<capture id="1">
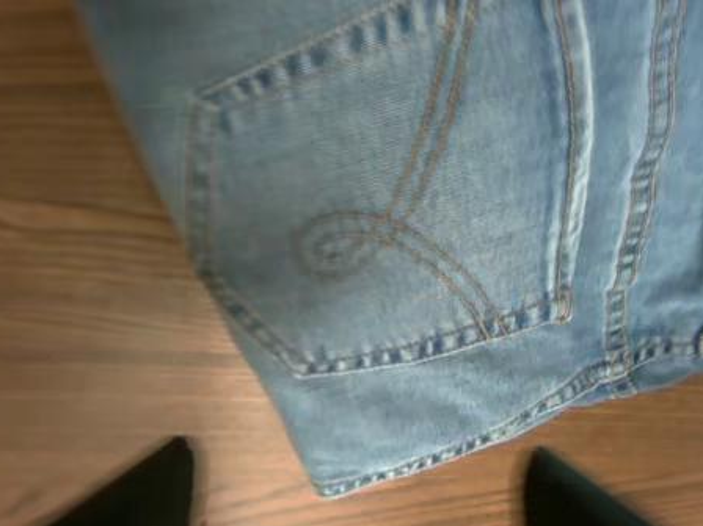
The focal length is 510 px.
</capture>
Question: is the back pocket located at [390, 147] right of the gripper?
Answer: yes

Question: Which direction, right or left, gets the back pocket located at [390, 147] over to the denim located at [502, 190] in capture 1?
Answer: right

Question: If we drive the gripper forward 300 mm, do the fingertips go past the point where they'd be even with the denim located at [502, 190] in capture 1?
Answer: yes

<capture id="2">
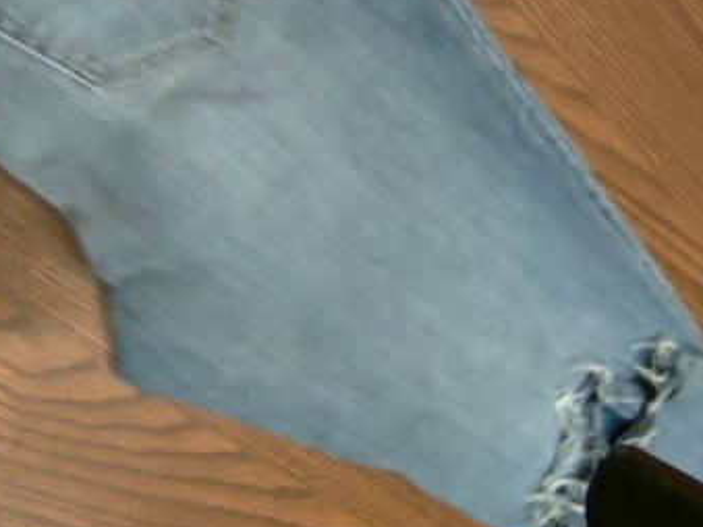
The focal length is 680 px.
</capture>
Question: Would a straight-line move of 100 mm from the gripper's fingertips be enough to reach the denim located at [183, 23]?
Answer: no

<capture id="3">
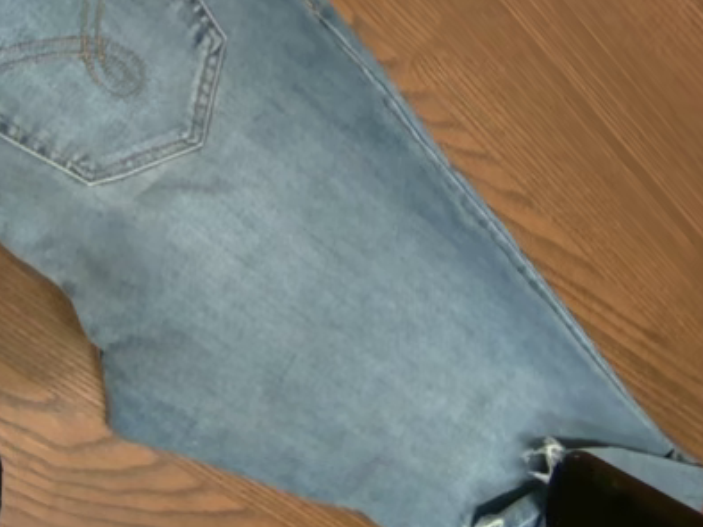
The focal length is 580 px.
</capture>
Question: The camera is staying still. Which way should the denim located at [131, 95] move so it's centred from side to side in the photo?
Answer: right

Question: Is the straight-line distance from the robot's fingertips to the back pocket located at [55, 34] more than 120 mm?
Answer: yes

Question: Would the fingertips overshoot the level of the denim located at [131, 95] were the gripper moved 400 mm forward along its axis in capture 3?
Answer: yes

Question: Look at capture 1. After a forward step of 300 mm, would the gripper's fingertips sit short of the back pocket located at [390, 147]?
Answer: no

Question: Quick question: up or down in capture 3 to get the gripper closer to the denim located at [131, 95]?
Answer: up

